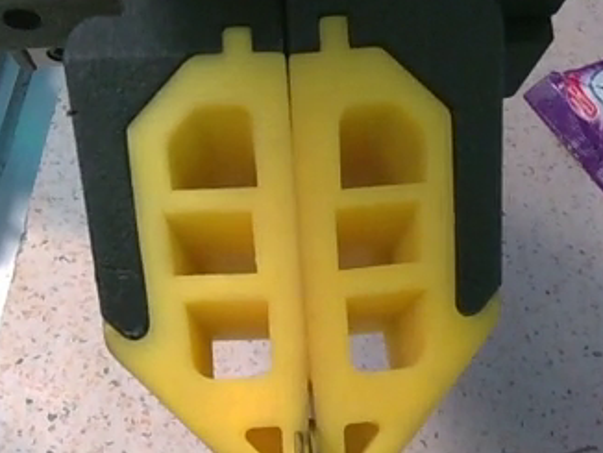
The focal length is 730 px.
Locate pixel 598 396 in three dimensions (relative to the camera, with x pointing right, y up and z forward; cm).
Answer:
(14.9, -8.5, 35.3)

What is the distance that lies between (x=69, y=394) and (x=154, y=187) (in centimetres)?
25.5

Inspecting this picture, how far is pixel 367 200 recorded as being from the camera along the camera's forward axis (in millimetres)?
91

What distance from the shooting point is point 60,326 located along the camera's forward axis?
0.336 meters

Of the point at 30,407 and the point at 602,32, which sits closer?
the point at 30,407

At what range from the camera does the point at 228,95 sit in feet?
0.295

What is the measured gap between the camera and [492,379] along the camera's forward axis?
0.351m

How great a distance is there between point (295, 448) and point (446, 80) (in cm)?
5.0

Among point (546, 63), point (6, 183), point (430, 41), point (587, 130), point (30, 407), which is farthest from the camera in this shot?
point (546, 63)

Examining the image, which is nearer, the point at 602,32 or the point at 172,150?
the point at 172,150

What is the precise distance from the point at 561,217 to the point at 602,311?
2.50 inches

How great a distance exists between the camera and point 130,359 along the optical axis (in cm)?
9.1

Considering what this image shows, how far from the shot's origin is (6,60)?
17.34 inches

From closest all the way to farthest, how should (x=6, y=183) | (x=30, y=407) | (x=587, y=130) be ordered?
(x=30, y=407) < (x=6, y=183) < (x=587, y=130)

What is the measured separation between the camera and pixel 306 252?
0.300 ft

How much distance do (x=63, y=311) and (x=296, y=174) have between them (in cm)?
27.7

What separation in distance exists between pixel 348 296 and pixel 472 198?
0.065 ft

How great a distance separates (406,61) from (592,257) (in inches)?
13.84

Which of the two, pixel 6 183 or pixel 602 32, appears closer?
pixel 6 183

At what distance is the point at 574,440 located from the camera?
1.106 feet

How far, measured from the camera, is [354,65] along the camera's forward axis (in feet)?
0.296

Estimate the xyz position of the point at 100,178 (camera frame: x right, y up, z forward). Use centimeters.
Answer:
(-2.4, 0.6, 9.0)

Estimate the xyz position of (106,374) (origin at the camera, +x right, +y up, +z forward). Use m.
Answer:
(-0.089, -0.067, 0.325)
